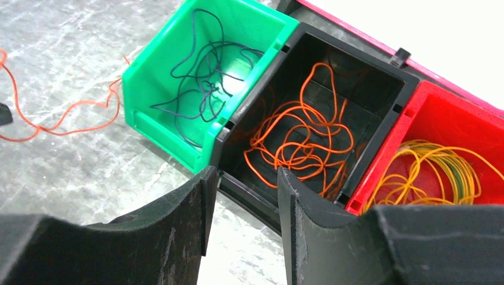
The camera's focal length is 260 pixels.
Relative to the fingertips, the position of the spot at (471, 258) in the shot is lower.
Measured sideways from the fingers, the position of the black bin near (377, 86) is 12 centimetres right.
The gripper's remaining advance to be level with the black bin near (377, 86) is 12 centimetres.
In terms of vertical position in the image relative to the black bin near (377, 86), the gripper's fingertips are further down.
